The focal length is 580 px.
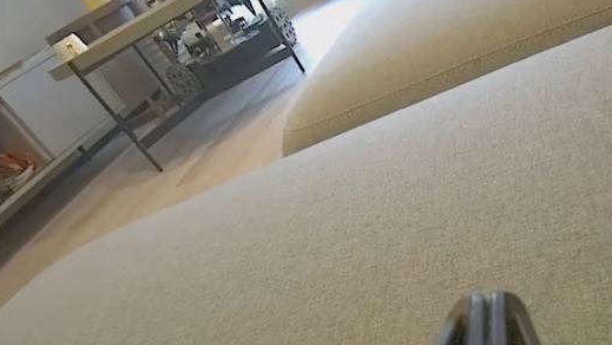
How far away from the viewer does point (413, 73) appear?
0.68 metres

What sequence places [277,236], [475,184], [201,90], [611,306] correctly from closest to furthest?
[611,306] → [475,184] → [277,236] → [201,90]

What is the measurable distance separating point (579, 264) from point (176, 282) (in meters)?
0.27

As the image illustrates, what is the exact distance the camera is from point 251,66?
2.89m

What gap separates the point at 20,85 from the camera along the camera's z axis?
2.79 metres

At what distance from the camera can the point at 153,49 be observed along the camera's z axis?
319.1 cm

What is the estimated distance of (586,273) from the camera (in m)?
0.20

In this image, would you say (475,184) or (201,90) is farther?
(201,90)

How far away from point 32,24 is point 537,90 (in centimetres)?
348.1

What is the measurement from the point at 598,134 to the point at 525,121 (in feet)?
0.19

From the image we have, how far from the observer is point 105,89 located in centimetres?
313.2

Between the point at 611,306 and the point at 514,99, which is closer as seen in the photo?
the point at 611,306

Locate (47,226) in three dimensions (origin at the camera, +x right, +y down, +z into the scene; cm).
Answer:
(-97.4, 21.9, 263.8)

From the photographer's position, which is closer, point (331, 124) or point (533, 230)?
point (533, 230)

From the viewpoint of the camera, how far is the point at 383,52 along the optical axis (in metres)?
0.74

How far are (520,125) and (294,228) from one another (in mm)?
149

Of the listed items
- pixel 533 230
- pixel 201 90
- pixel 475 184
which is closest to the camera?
pixel 533 230

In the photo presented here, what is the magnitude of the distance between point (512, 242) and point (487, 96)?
16.9 cm

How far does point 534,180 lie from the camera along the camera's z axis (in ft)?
0.86

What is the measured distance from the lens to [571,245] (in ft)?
0.71

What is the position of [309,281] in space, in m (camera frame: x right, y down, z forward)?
(0.002, 0.056, 0.308)

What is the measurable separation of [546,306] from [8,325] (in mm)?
506

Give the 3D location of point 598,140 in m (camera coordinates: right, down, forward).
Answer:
(0.138, -0.017, 0.259)
